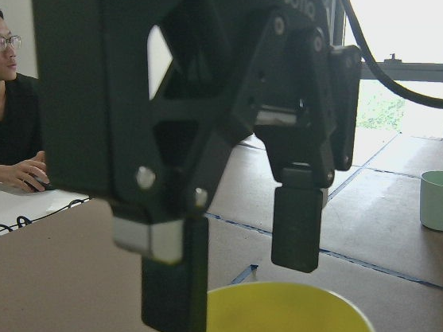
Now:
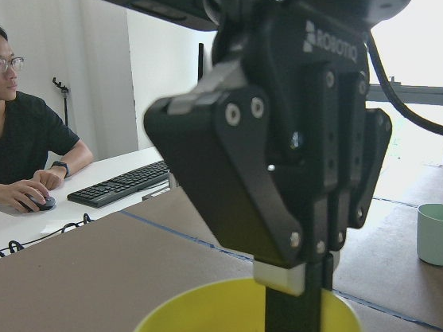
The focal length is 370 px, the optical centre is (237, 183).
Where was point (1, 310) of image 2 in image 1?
[15, 278]
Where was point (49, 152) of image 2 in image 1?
hidden
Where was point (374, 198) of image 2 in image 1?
[376, 170]
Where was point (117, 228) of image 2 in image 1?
hidden
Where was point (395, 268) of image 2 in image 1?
[399, 234]
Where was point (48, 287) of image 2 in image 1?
[59, 257]
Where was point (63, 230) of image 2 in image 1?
[69, 206]
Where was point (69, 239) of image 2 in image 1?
[75, 214]
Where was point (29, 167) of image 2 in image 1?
[30, 149]
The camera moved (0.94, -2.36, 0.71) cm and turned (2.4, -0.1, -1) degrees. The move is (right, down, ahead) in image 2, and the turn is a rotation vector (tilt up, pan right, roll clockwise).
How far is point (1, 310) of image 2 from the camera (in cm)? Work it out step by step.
Match in image 1: (15, 278)
Lens distortion: small
Corrected for the turn = (15, 278) rotated by (-2.4, 0.1, 1) degrees = (12, 291)
Shift in y = 291 − 310 = -19 px
Pixels from centre = 291 − 183 = 108 px
Depth = (focal length × move down − pixels from centre × move ahead) ÷ shift = (370 × (-2.36) − 108 × 0.71) ÷ (-19) = (-873.2 − 76.68) ÷ (-19) = -949.88 ÷ (-19) = 50.0 cm
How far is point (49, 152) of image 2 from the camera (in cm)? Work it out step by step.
Match in image 1: hidden, so can't triangulate
Estimated depth ≈ 147.2 cm
